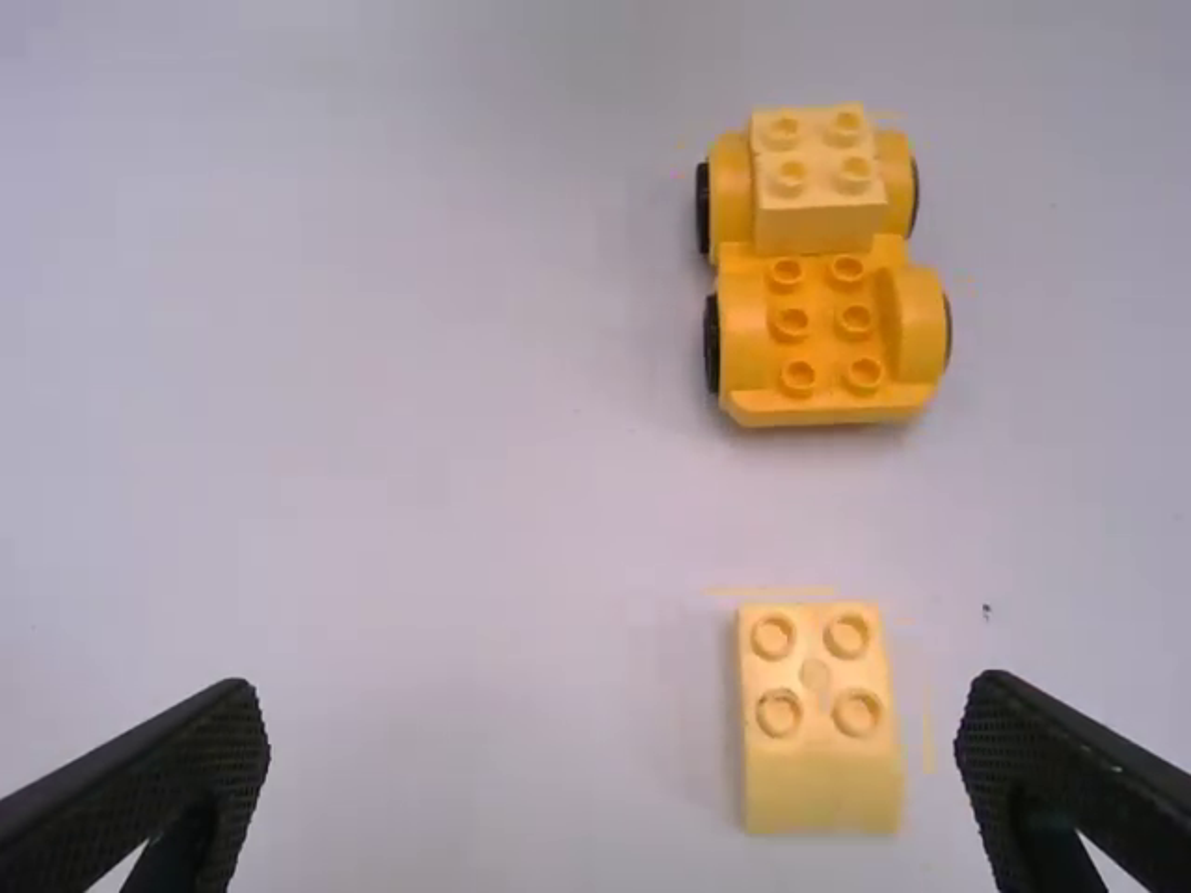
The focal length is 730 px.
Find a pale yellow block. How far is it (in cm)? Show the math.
Location: (821, 196)
Edge pixels: (815, 107), (823, 251)
Span in pixels = √((823 − 815)² + (251 − 107)²) = 144 px
Real span ≈ 3.9 cm
Distance from the camera = focal length × real span / span in pixels = 730 × 3.9 / 144 = 19.8 cm
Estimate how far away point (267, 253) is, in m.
0.25
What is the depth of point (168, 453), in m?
0.22
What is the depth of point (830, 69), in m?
0.26
